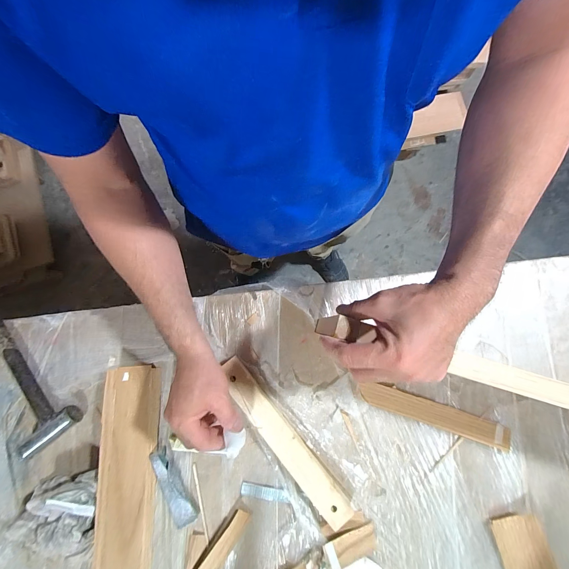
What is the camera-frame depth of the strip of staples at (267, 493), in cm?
44.3
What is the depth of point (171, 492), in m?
0.431
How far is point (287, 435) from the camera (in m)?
0.432
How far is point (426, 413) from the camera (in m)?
0.453
